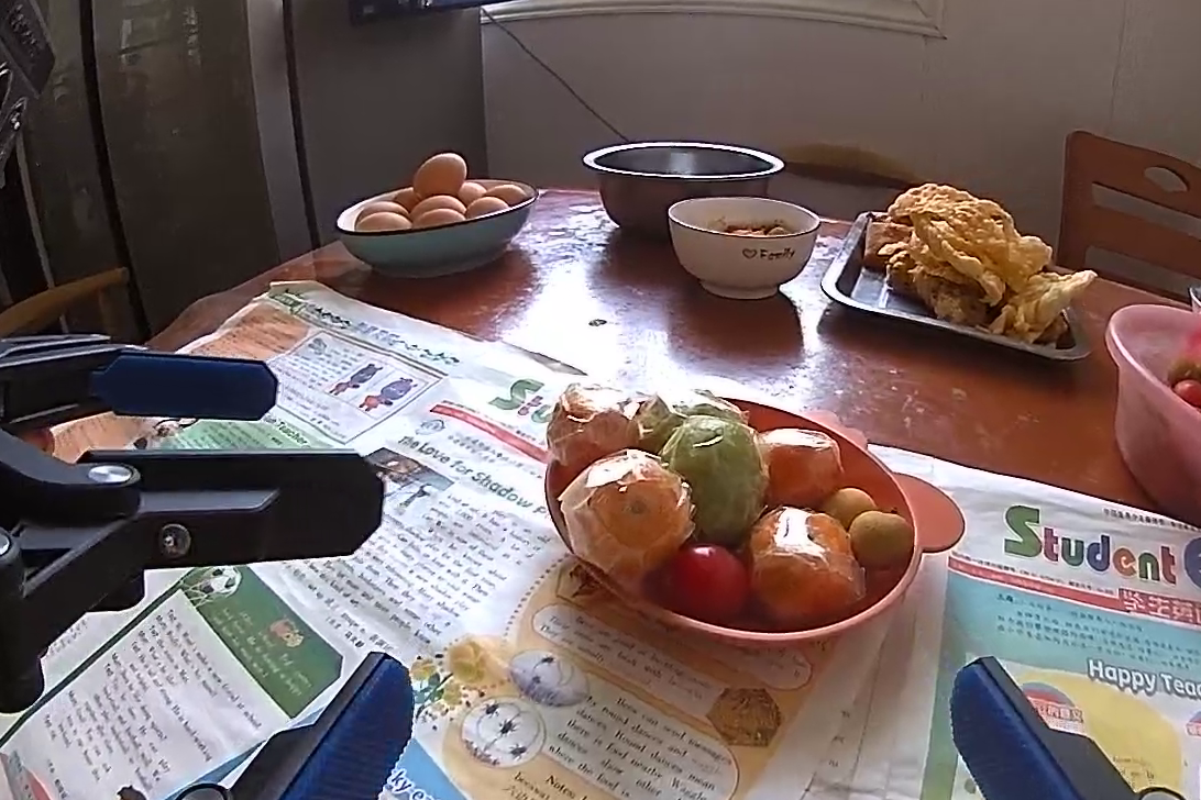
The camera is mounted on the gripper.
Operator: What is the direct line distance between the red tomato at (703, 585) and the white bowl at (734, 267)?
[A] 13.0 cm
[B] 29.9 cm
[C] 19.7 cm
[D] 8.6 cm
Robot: [B] 29.9 cm
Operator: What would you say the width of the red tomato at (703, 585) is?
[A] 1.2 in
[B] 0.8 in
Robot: [A] 1.2 in
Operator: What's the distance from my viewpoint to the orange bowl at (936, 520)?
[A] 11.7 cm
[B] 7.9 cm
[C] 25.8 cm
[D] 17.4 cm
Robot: [C] 25.8 cm
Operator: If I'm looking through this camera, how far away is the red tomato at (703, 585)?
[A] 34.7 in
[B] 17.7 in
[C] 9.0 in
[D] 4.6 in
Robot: [C] 9.0 in
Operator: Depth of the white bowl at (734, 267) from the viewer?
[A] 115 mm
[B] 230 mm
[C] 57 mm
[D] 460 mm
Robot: [D] 460 mm
